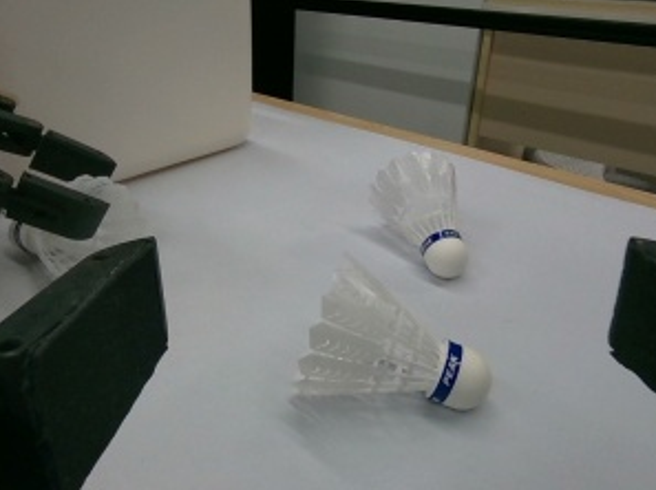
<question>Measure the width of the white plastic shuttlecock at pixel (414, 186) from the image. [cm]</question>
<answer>4.6 cm</answer>
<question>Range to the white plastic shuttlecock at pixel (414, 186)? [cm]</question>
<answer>30.6 cm</answer>
